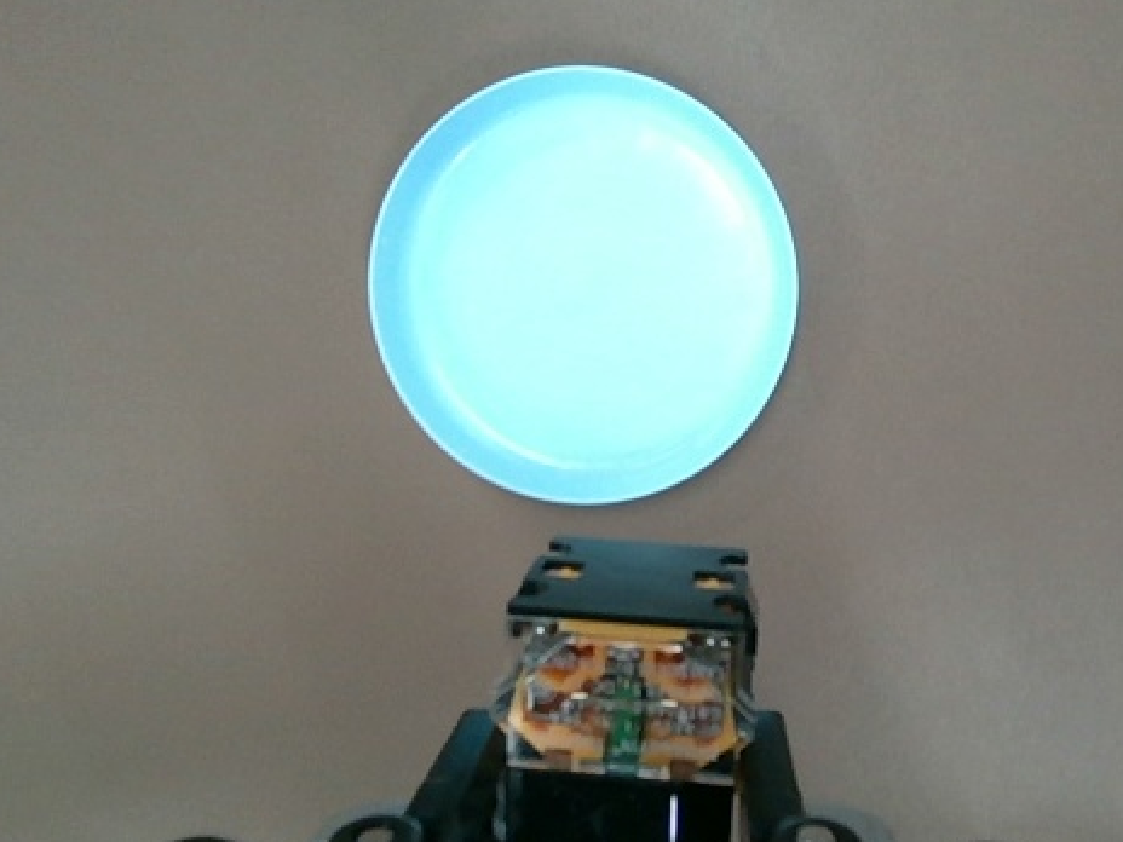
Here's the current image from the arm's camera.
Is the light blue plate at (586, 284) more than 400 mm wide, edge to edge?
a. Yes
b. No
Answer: b
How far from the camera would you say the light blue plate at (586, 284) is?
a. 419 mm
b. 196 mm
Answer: a
